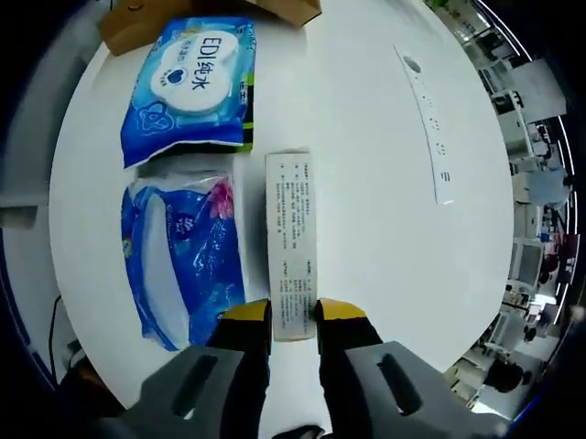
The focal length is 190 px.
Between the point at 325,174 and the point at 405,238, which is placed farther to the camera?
the point at 405,238

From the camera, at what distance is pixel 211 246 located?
0.367 feet

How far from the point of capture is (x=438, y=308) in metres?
0.221

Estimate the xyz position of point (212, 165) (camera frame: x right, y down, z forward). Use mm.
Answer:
(-72, -45, 156)

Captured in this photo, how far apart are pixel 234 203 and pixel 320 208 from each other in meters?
0.077

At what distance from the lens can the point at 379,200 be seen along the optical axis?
7.48 inches

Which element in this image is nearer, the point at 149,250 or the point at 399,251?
the point at 149,250

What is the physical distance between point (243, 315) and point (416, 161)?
0.811ft

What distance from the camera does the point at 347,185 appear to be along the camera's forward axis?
0.182 metres

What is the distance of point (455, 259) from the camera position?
0.226 metres

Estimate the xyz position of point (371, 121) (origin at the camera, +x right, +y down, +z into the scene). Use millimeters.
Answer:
(88, -109, 189)

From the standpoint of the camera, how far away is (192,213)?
0.358ft

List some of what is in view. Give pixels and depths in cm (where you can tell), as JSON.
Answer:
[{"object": "box", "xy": [211, 10]}, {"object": "blue tissue pack", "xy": [179, 261], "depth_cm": 9.8}, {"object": "long white printed carton", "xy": [290, 238], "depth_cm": 10.3}, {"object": "blue wipes pack", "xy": [193, 87], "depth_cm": 11.2}, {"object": "white slotted strip", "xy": [429, 119], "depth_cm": 21.4}]

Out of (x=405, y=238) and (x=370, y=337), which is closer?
(x=370, y=337)

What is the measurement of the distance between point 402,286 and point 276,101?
253 millimetres

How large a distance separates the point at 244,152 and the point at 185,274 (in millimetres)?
113

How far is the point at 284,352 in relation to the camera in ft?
0.557

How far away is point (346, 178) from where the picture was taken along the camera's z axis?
182mm
